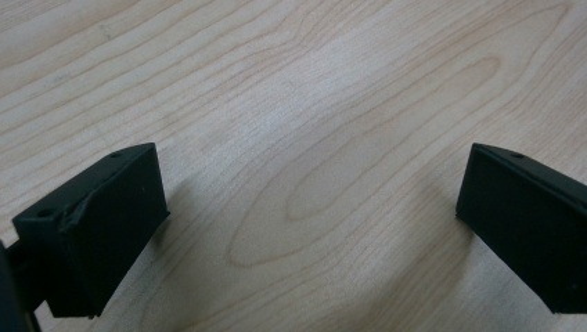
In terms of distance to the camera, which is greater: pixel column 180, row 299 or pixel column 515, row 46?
Pixel column 515, row 46
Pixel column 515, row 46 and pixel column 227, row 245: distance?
14.0 centimetres
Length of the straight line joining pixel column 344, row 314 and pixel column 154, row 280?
5.8 centimetres
